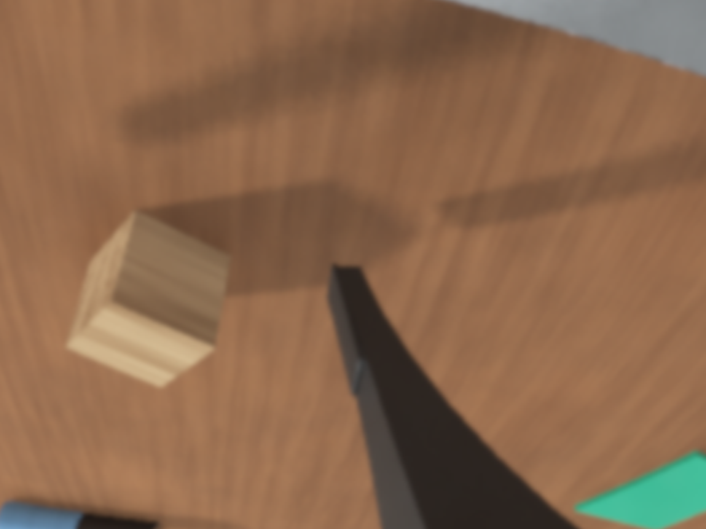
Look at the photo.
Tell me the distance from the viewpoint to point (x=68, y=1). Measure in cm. 11
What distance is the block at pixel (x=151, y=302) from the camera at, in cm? 14
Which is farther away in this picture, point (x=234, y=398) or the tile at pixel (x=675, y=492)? tile at pixel (x=675, y=492)
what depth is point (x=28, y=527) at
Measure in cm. 30
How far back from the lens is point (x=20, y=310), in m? 0.18
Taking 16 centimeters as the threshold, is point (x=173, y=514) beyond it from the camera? yes
